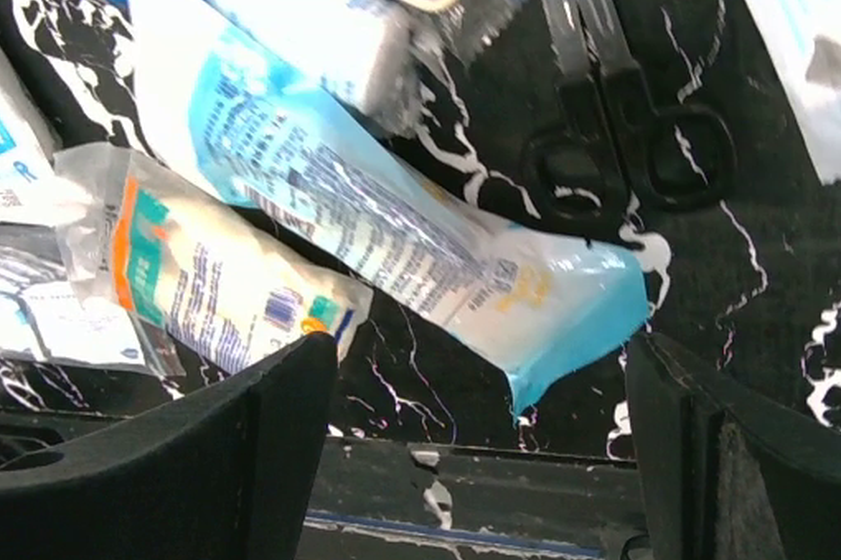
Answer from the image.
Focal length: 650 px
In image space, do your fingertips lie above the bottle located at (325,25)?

No.

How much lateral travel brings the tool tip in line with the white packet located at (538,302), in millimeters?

15 mm right, approximately.

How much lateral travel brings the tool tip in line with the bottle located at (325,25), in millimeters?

39 mm left, approximately.

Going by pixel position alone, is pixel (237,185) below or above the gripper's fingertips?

Pixel (237,185) appears above the gripper's fingertips in the image.

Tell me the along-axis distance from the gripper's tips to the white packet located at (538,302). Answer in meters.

About 0.027 m, forward only.

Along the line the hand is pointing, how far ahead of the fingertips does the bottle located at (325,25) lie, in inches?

Roughly 2.7 in ahead of the tips.

